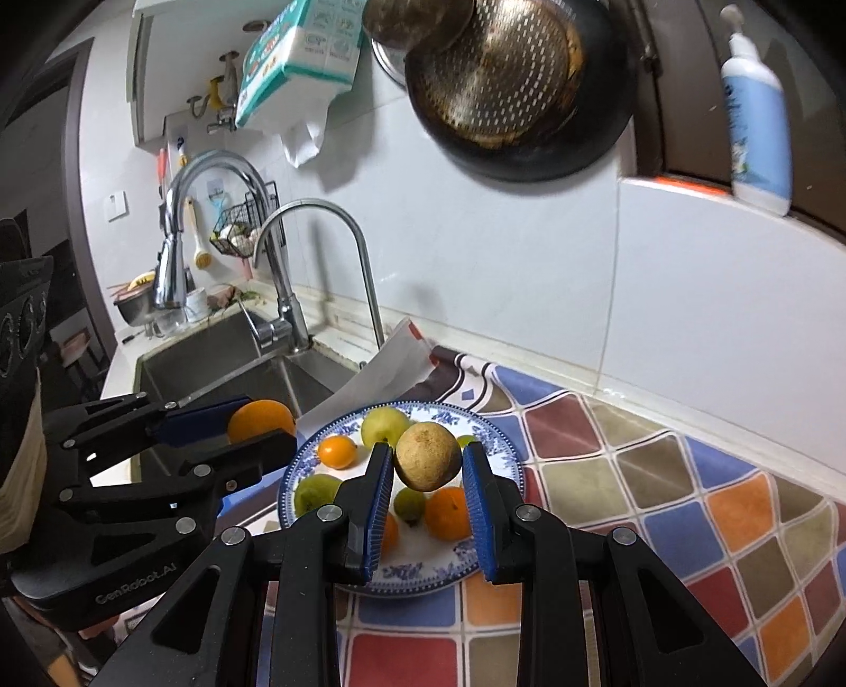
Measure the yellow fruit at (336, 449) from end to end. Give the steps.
Physical span ≈ 3.2 cm
Opposite edges: (336, 435), (336, 469)
Apparent span = 469 - 435 = 34 px
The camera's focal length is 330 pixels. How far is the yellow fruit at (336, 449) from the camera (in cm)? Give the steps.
Distance = focal length · physical span / apparent span = 330 · 3.2 / 34 = 31.1 cm
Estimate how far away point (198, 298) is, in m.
0.776
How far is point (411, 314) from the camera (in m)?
0.455
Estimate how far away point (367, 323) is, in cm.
52.2
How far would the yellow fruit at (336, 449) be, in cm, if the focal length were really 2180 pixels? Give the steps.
Distance = focal length · physical span / apparent span = 2180 · 3.2 / 34 = 205.2 cm
